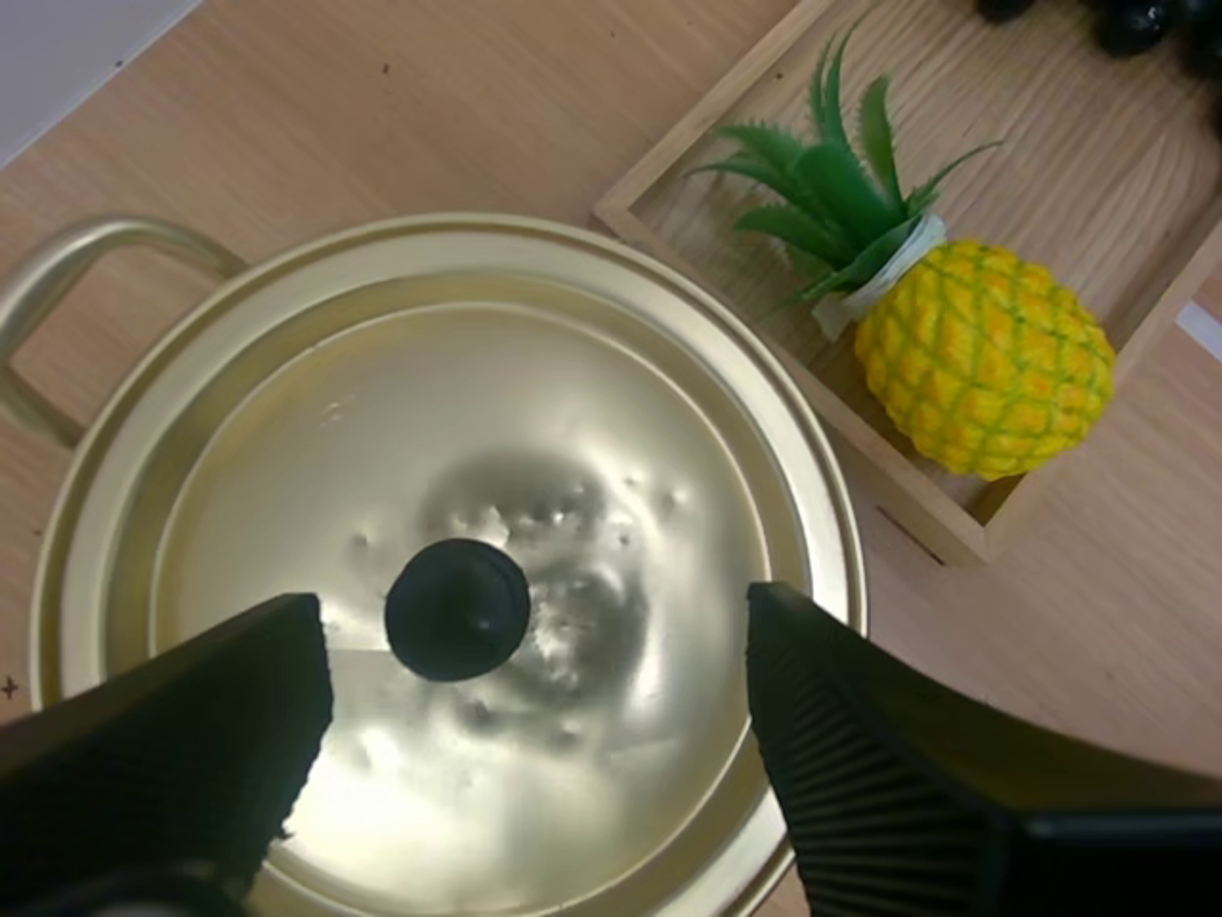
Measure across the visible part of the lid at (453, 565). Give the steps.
True span: about 16.9 cm
Endpoints: (41, 565), (862, 565)
Span in pixels = 862 - 41 = 821 px
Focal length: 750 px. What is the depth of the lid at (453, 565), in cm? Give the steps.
Distance = focal length * true span / span in pixels = 750 * 16.9 / 821 = 15.4 cm
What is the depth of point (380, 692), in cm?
15.0
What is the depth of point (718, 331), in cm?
16.8
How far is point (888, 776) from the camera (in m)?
0.07
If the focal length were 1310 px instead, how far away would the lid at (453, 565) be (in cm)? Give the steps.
Distance = focal length * true span / span in pixels = 1310 * 16.9 / 821 = 27.0 cm
